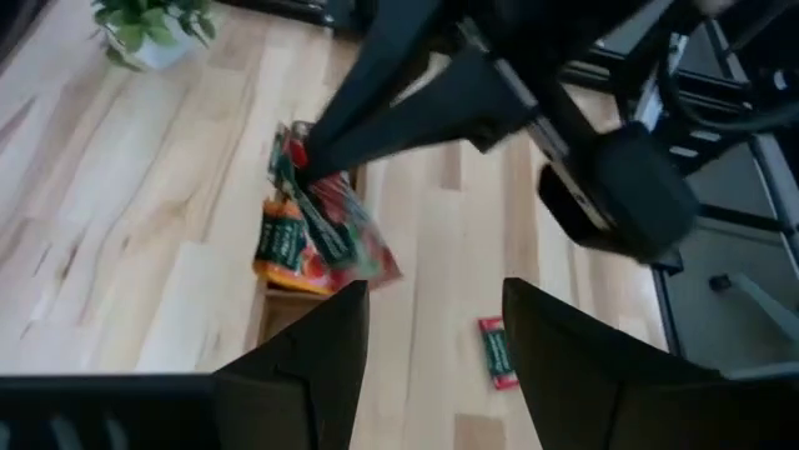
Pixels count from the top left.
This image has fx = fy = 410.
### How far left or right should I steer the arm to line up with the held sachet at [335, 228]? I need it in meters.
0.03 meters to the left

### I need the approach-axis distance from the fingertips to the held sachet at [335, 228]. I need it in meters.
approx. 0.04 meters

